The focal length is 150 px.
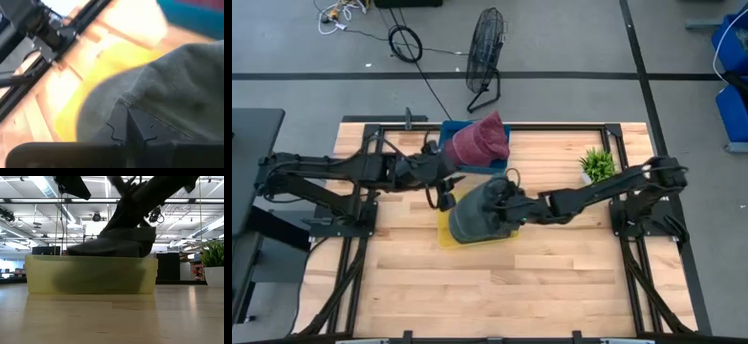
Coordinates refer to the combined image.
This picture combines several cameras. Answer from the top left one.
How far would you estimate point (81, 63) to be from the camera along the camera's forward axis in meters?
0.405

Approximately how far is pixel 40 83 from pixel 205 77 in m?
0.439

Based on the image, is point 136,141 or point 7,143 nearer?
point 136,141

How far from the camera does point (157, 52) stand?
30.0 cm

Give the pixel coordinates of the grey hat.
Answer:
(150,89)

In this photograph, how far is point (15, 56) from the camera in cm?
65.3

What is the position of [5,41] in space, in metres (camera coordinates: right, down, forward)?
(-0.468, -0.188, 0.664)

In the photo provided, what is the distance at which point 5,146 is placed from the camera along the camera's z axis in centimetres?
40.0

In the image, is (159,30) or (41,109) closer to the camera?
(159,30)

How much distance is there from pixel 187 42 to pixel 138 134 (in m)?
0.260

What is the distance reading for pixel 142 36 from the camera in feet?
1.125

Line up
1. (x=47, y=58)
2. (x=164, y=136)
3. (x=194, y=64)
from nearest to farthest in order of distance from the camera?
1. (x=164, y=136)
2. (x=194, y=64)
3. (x=47, y=58)

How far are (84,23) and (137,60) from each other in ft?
0.834

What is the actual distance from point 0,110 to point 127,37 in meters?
0.451

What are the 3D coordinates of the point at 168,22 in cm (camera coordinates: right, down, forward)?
(11.9, -12.9, 31.8)

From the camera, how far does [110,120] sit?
0.250 ft

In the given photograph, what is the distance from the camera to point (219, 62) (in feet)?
0.468

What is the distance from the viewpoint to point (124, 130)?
0.219 feet
